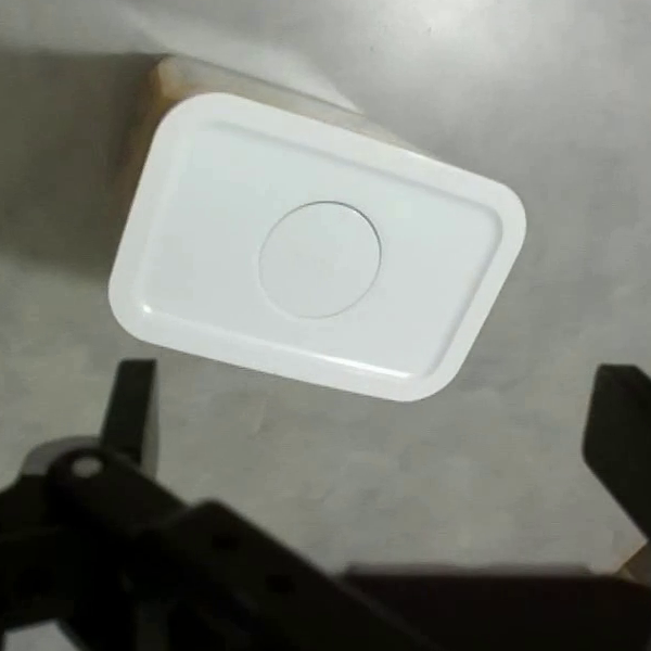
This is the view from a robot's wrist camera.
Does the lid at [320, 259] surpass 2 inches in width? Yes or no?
Yes.
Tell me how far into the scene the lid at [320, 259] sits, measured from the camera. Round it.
About 13 inches from the camera.
